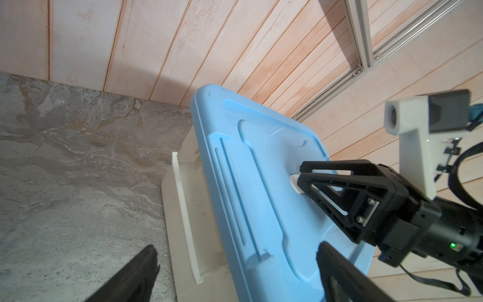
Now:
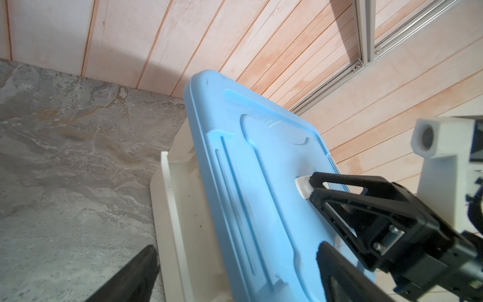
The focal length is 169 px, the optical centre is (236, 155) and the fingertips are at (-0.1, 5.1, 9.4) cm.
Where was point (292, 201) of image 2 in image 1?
[285, 193]
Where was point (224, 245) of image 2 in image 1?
[221, 223]
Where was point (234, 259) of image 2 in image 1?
[228, 234]
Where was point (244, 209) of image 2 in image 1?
[238, 195]
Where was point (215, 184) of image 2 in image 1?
[215, 175]
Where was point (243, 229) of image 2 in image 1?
[236, 210]
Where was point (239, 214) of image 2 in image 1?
[233, 199]
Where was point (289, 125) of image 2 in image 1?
[287, 129]
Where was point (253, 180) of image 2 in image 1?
[248, 176]
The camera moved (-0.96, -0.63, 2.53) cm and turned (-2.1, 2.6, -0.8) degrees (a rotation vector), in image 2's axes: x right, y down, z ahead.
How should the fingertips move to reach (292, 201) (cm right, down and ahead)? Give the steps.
In image 1: (285, 193)
Lens distortion: small
With the camera's turn undone = (285, 193) rotated by (2.1, -2.6, 0.8) degrees = (276, 187)
Parallax in x = 276 - 292 = -16 px
Pixels from centre = 276 - 236 = 40 px
Depth = (focal length × move right - pixels from centre × move ahead) / parallax = (169 × (-0.96) - 40 × 2.53) / (-16) = (-162.24 - 101.2) / (-16) = -263.44 / (-16) = 16.5 cm
Right of the camera ≈ 5.5 cm
Down from the camera ≈ 4.1 cm
Offset = (right, down, depth) - fingertips = (5.5, 4.1, 16.5) - (-0.1, 5.1, 9.4) = (5.6, -1.0, 7.1) cm
Is that point where the fingertips would close? no
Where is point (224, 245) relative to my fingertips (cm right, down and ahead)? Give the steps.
In image 1: (221, 223)
Lens distortion: small
With the camera's turn undone = (221, 223) rotated by (2.1, -2.6, 0.8) degrees = (213, 216)
Parallax in y = 216 - 245 = -29 px
Pixels from centre = 216 - 155 = 61 px
Depth = (focal length × move down - pixels from centre × move ahead) / parallax = (169 × (-0.63) - 61 × 2.53) / (-29) = (-106.47 - 154.33) / (-29) = -260.8 / (-29) = 9.0 cm
Right of the camera ≈ -0.6 cm
Down from the camera ≈ 4.4 cm
Offset = (right, down, depth) - fingertips = (-0.6, 4.4, 9.0) - (-0.1, 5.1, 9.4) = (-0.5, -0.7, -0.4) cm
Is that point where the fingertips would close? yes
